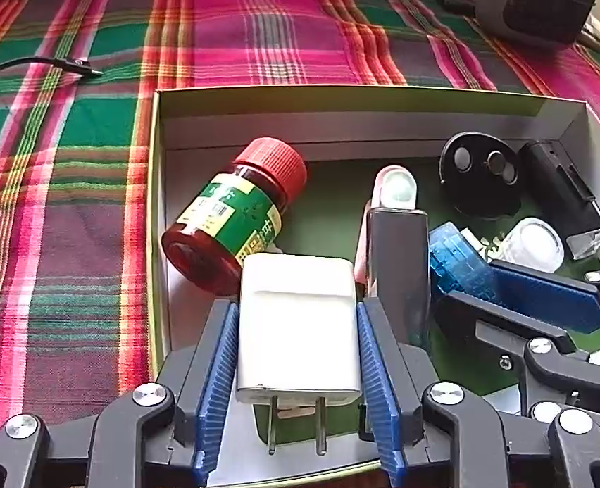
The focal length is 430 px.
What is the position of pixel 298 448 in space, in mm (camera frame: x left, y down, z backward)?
(0, 66, -129)

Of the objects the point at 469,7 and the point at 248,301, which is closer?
the point at 248,301

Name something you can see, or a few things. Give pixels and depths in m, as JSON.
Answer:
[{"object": "red-capped bottle", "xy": [235, 210], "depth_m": 0.138}]

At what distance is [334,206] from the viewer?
185mm

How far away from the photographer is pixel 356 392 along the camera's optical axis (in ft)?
0.350

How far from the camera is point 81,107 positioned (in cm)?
19.6

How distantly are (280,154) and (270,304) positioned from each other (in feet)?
0.213

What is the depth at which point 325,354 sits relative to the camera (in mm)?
110

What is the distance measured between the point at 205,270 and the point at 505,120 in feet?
0.580

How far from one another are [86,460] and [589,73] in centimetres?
47.0

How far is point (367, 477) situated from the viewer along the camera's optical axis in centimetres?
12.8

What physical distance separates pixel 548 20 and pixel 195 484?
15.91 inches

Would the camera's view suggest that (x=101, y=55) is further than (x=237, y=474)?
Yes

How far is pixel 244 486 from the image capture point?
93 millimetres

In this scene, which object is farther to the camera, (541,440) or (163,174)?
(163,174)

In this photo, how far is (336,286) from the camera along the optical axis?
0.390 ft

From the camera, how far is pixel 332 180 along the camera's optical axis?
193 mm

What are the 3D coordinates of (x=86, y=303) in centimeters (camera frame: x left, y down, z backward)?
(7.8, 2.3, -14.5)
